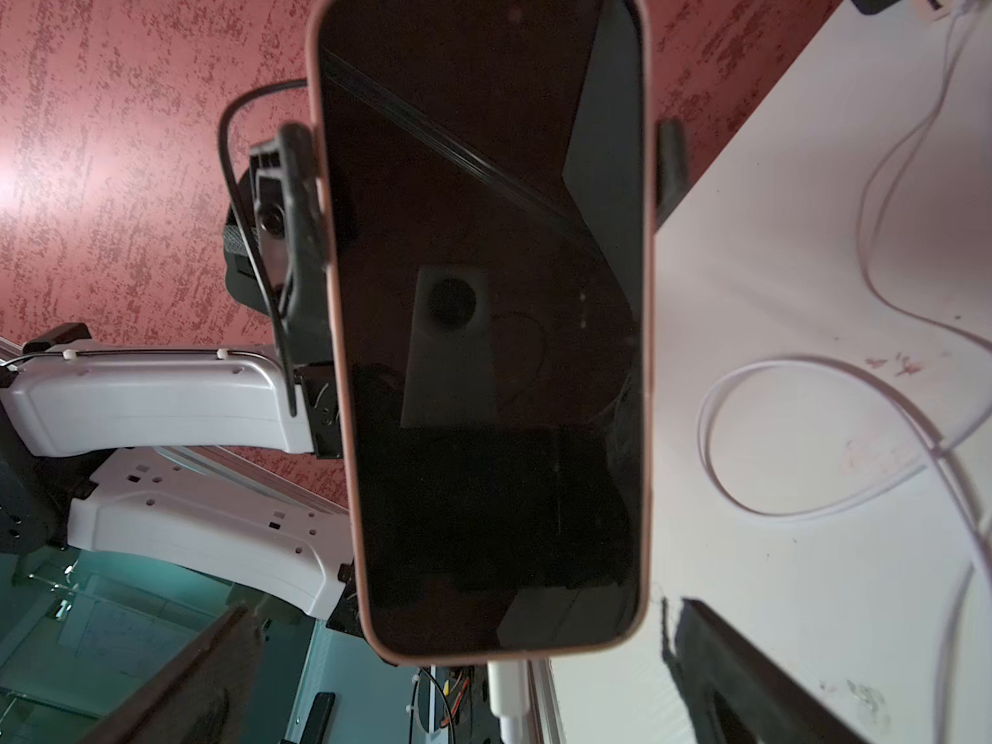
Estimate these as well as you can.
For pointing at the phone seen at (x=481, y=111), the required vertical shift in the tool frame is up.
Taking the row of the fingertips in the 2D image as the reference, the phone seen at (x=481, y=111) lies above it.
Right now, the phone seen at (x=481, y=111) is 10.3 cm from the gripper tips.
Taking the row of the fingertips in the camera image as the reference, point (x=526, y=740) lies below it.
